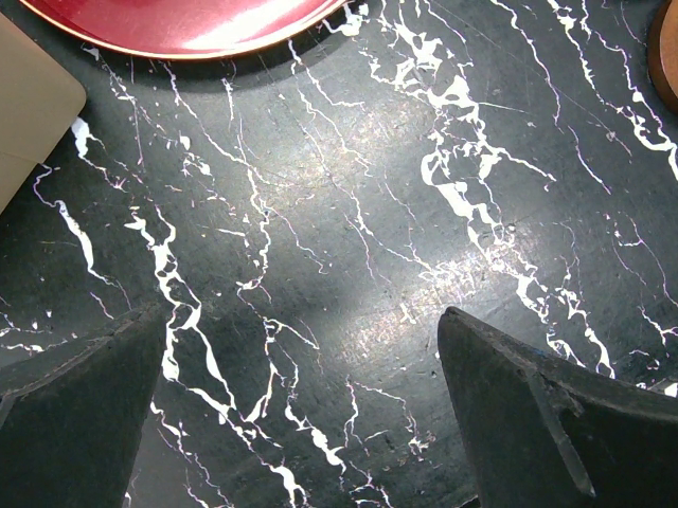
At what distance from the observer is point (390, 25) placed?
30.5 cm

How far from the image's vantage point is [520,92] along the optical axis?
314 mm

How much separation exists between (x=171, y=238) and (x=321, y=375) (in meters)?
0.134

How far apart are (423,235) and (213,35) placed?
0.188m

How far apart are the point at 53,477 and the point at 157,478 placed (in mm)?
248

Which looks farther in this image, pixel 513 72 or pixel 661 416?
pixel 513 72

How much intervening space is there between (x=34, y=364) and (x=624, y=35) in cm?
38.3

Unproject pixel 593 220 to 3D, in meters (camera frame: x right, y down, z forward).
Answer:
(0.171, -0.022, 0.320)

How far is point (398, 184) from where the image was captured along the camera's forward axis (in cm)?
30.7

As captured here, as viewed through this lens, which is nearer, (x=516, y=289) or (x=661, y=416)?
(x=661, y=416)

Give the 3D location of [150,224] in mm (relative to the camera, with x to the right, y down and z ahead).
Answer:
(-123, -19, 292)

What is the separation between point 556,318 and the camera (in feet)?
1.044

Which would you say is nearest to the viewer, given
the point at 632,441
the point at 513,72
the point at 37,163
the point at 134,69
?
the point at 632,441

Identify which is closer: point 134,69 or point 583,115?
point 134,69

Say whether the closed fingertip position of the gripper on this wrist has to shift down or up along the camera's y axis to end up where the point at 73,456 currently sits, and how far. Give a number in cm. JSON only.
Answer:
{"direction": "down", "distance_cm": 2.2}

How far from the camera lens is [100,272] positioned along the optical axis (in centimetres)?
28.9

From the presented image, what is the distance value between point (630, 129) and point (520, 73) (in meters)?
0.085

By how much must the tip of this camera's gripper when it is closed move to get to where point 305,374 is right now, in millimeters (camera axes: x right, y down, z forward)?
(-10, 61, 154)

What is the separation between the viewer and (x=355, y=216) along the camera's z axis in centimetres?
30.5

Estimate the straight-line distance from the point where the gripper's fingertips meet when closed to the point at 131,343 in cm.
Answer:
5.2

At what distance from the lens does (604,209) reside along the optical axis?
321mm

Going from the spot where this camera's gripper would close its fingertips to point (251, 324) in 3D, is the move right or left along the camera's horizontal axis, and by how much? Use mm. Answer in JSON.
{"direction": "left", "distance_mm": 45}

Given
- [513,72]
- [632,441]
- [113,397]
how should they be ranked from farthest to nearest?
1. [513,72]
2. [113,397]
3. [632,441]

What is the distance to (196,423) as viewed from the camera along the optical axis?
0.296 meters

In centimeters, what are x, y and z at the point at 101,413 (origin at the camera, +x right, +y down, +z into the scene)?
(-5.5, 3.7, 10.0)

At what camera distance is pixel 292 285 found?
0.301 metres
